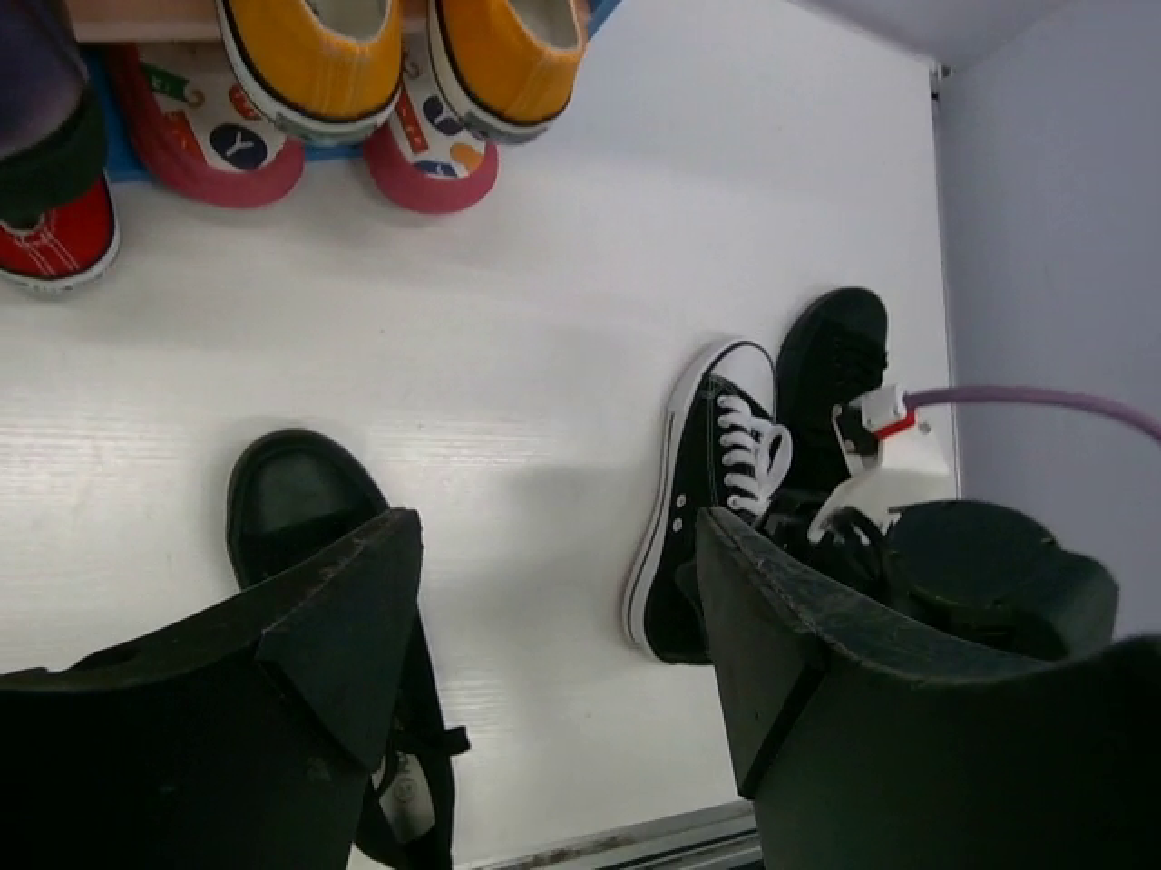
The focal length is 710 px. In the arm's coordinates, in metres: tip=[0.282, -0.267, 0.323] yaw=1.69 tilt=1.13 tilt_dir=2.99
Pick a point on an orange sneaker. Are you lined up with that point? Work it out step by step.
Orange sneaker: pixel (505, 55)
Spot straight below the gripper: (321, 551)
Offset right in the image ≈ 0.028 m
Offset up in the image ≈ 0.195 m
Image right, in the arm's axes = (cos(yaw), sin(yaw)) = (cos(1.69), sin(1.69)) = (-0.119, 0.993)
Image up, in the arm's axes = (-sin(yaw), cos(yaw)) = (-0.993, -0.119)
Move = offset right × image right + offset up × image up = 0.028 × (-0.119, 0.993) + 0.195 × (-0.993, -0.119) = (-0.197, 0.005) m
New position = tip + move = (0.282, -0.267) + (-0.197, 0.005) = (0.085, -0.262) m
Distance to move = √((-0.197)² + 0.005²) = 0.197 m
Lined up (within 0.02 m)? 0.197 ≥ 0.02, so no
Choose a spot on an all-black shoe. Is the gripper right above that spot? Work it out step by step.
All-black shoe: pixel (303, 493)
Spot straight below the gripper: (321, 551)
Offset right in the image ≈ -0.017 m
Offset up in the image ≈ 0.029 m
Image right, in the arm's axes = (cos(yaw), sin(yaw)) = (cos(1.69), sin(1.69)) = (-0.119, 0.993)
Image up, in the arm's axes = (-sin(yaw), cos(yaw)) = (-0.993, -0.119)
Move = offset right × image right + offset up × image up = -0.017 × (-0.119, 0.993) + 0.029 × (-0.993, -0.119) = (-0.027, -0.020) m
New position = tip + move = (0.282, -0.267) + (-0.027, -0.020) = (0.255, -0.287) m
Distance to move = √((-0.027)² + (-0.020)²) = 0.034 m
Lined up (within 0.02 m)? 0.034 ≥ 0.02, so no
